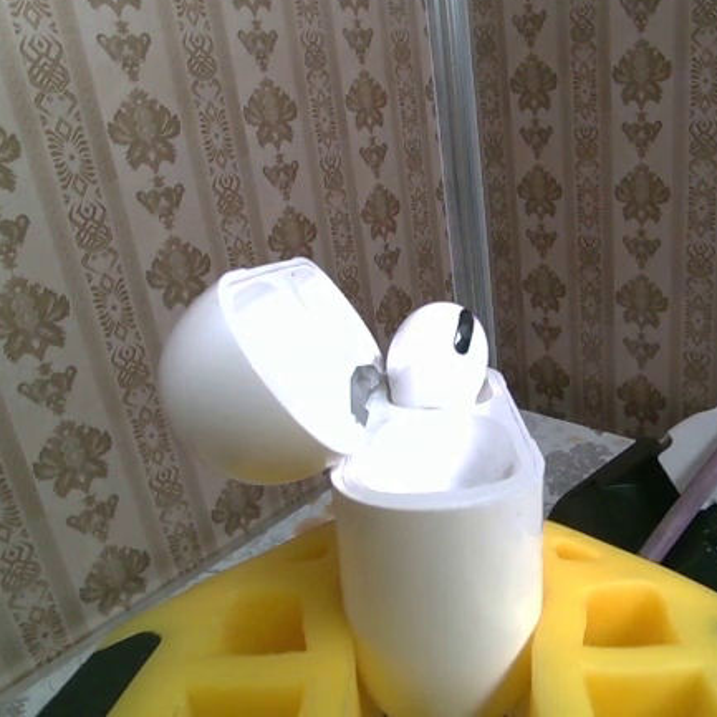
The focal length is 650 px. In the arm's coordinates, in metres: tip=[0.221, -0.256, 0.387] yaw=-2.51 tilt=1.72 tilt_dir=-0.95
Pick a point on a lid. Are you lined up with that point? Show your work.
Lid: pixel (270, 356)
Where the gripper would land if lowered vertically: (441, 556)
Error right in the picture ≈ -0.011 m
Error up in the picture ≈ -0.024 m (measured in the arm's xy plane; from this camera angle, the point appears above the landing spot)
Picture right, in the arm's axes = (cos(yaw), sin(yaw)) = (cos(-2.51), sin(-2.51)) = (-0.807, -0.590)
Picture up, in the arm's axes = (-sin(yaw), cos(yaw)) = (0.590, -0.807)
Move = error right * picture right + error up * picture up = -0.011 * (-0.807, -0.590) + (-0.024) * (0.590, -0.807) = (-0.005, 0.026) m
Target = tip + move = (0.221, -0.256) + (-0.005, 0.026) = (0.216, -0.230) m
Distance to move = sqrt((-0.005)^2 + 0.026^2) = 0.026 m
Lined up (within 0.02 m)? 0.026 >= 0.02, so no
